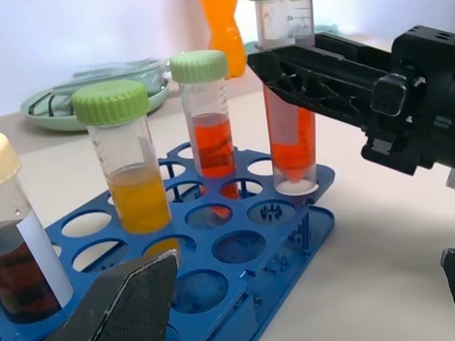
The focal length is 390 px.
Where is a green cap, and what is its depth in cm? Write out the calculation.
Location: (110, 102)
Endpoints: (73, 109), (146, 96)
Size in the image = √((146 − 73)² + (109 − 96)²) = 74 px
Actual size ≈ 3.2 cm
Depth = focal length × actual size ÷ size in the image = 390 × 3.2 ÷ 74 = 16.9 cm
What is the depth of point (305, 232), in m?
0.24
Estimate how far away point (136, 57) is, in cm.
63.0
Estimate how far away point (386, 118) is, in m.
0.17
